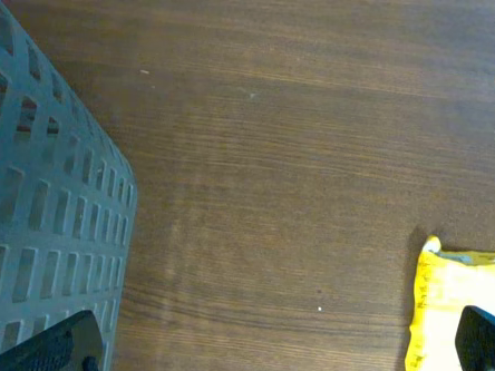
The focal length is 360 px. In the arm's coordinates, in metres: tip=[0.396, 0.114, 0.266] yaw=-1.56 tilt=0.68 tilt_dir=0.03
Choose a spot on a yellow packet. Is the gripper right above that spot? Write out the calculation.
Yellow packet: pixel (482, 279)
Where the gripper would land: (283, 296)
Gap right in the picture ≈ 0.190 m
Gap up in the picture ≈ 0.019 m
Picture right, in the arm's axes = (cos(yaw), sin(yaw)) = (cos(-1.56), sin(-1.56)) = (0.011, -1.000)
Picture up, in the arm's axes = (-sin(yaw), cos(yaw)) = (1.000, 0.011)
Move = gap right × picture right + gap up × picture up = 0.190 × (0.011, -1.000) + 0.019 × (1.000, 0.011) = (0.021, -0.190) m
Goal = tip + move = (0.396, 0.114) + (0.021, -0.190) = (0.417, -0.076) m
Distance to move = √(0.021² + (-0.190)²) = 0.191 m
Lined up (within 0.02 m)? 0.191 ≥ 0.02, so no
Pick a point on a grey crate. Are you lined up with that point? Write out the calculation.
Grey crate: pixel (30, 187)
Where the gripper would land: (283, 296)
Gap right in the picture ≈ -0.135 m
Gap up in the picture ≈ 0.060 m
Picture right, in the arm's axes = (cos(yaw), sin(yaw)) = (cos(-1.56), sin(-1.56)) = (0.011, -1.000)
Picture up, in the arm's axes = (-sin(yaw), cos(yaw)) = (1.000, 0.011)
Move = gap right × picture right + gap up × picture up = -0.135 × (0.011, -1.000) + 0.060 × (1.000, 0.011) = (0.059, 0.136) m
Goal = tip + move = (0.396, 0.114) + (0.059, 0.136) = (0.455, 0.250) m
Distance to move = √(0.059² + 0.136²) = 0.148 m
Lined up (within 0.02 m)? 0.148 ≥ 0.02, so no
